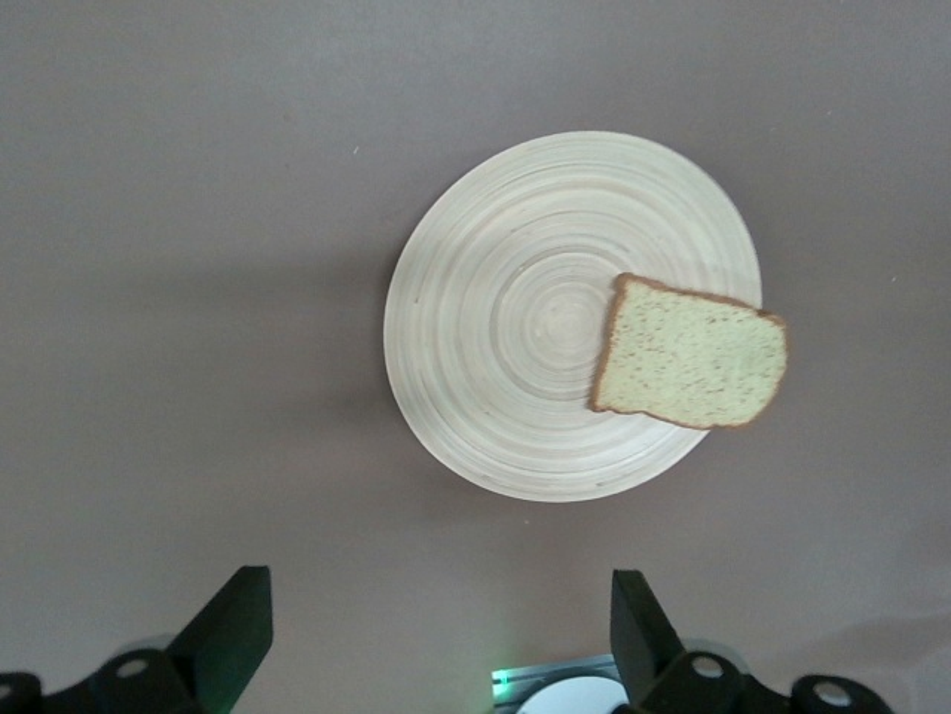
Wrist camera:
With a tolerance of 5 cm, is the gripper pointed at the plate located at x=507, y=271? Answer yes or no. No
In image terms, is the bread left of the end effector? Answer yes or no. No
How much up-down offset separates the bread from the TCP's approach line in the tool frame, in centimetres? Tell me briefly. About 3.8 cm up.
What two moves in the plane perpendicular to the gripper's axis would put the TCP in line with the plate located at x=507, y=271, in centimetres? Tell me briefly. It's 3.1 cm right and 10.8 cm up.
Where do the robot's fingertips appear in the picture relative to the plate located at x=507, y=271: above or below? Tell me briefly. In the picture, the robot's fingertips are below the plate located at x=507, y=271.
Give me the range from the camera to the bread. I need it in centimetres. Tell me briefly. Its depth is about 45.8 cm.
